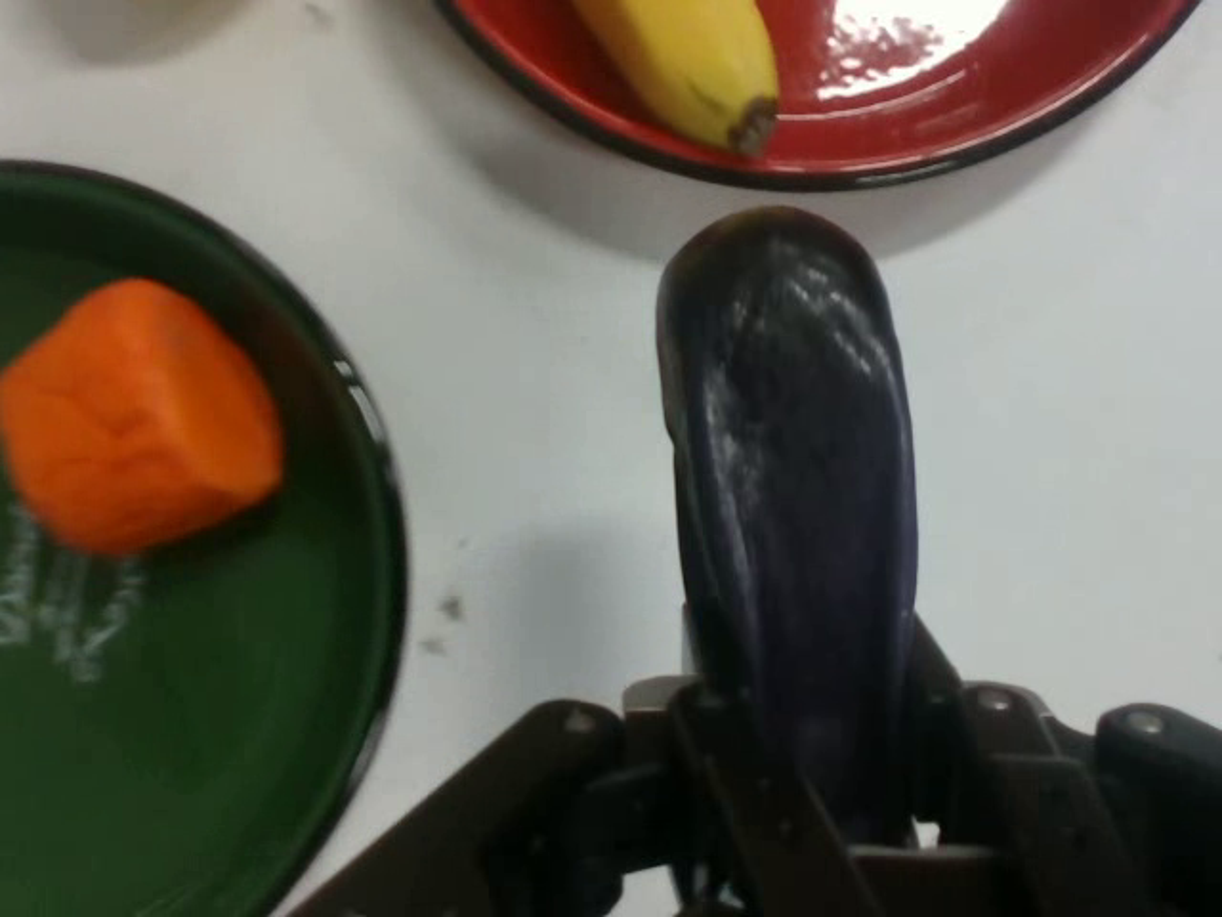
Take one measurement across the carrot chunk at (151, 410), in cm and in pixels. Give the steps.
Actual size ≈ 6.6 cm
Edges: (15, 489), (247, 356)
Apparent size = √((247 - 15)² + (489 - 356)²) = 267 px
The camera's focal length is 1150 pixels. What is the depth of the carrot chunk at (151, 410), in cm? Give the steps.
Depth = focal length × actual size / apparent size = 1150 × 6.6 / 267 = 28.4 cm
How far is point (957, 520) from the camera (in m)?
0.323
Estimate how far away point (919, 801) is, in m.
0.151
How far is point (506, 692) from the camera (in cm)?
31.8
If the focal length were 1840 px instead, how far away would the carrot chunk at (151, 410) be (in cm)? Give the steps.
Depth = focal length × actual size / apparent size = 1840 × 6.6 / 267 = 45.5 cm
